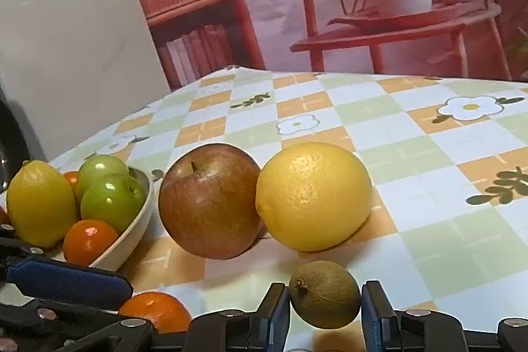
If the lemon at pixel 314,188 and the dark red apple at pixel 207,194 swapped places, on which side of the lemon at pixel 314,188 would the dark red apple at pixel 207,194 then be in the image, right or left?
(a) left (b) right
(b) right
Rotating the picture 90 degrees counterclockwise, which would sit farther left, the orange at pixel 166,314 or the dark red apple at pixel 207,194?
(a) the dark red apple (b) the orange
(a) the dark red apple
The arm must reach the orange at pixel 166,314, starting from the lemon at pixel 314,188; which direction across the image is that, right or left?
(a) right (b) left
(b) left
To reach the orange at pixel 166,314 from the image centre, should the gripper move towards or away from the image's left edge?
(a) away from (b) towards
(b) towards
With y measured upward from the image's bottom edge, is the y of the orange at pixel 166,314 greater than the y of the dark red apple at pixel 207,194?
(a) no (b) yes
(a) no
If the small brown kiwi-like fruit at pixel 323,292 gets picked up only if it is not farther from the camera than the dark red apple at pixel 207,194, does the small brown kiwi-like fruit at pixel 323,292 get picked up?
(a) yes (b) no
(a) yes
